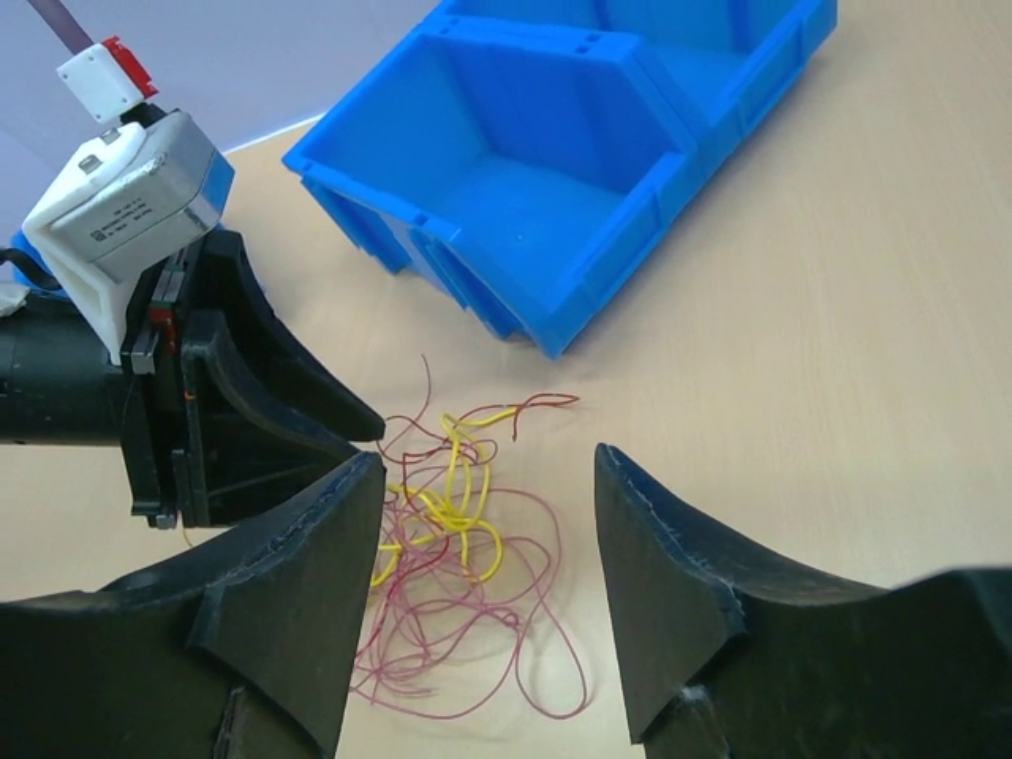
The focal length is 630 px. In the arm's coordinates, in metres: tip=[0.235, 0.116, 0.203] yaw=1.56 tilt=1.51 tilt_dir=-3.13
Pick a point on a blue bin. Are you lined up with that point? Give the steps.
Blue bin: pixel (522, 151)
Spot straight below the gripper: (665, 642)
Gap right in the picture ~ -0.048 m
Gap up in the picture ~ 0.367 m
Picture right, in the arm's axes = (cos(yaw), sin(yaw)) = (cos(1.56), sin(1.56)) = (0.011, 1.000)
Picture up, in the arm's axes = (-sin(yaw), cos(yaw)) = (-1.000, 0.011)
Move = gap right * picture right + gap up * picture up = -0.048 * (0.011, 1.000) + 0.367 * (-1.000, 0.011) = (-0.368, -0.044) m
Goal = tip + move = (0.235, 0.116) + (-0.368, -0.044) = (-0.133, 0.072) m
Length of the move = sqrt((-0.368)**2 + (-0.044)**2) = 0.371 m
Lined up (within 0.02 m)? 0.371 >= 0.02, so no
